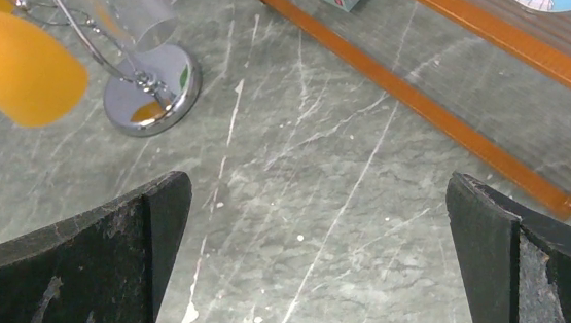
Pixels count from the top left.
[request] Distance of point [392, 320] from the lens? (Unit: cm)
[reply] 44.0 cm
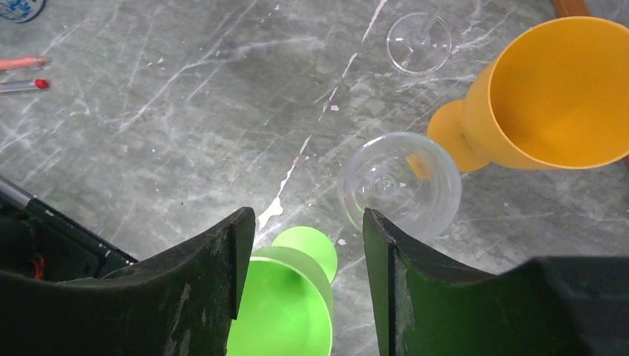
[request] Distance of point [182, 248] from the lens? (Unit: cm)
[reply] 9.5 cm
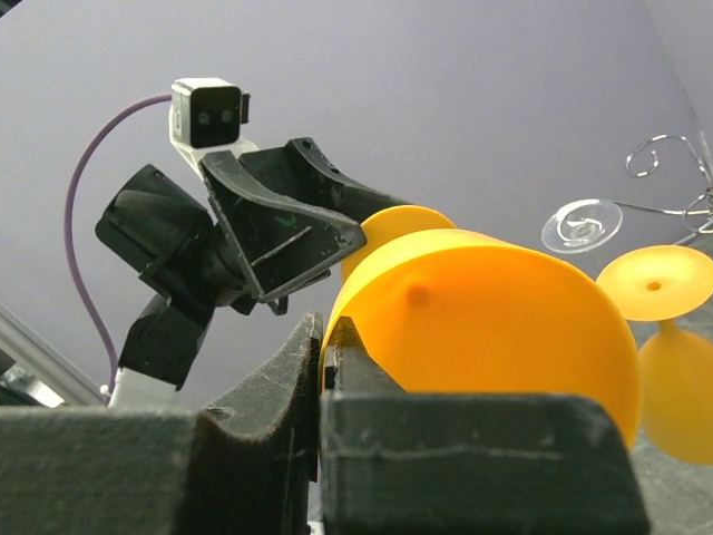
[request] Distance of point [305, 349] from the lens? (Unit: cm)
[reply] 10.6 cm
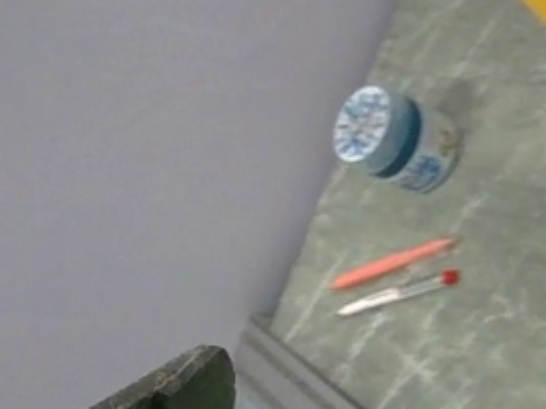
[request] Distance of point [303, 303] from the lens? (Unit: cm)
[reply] 77.4 cm
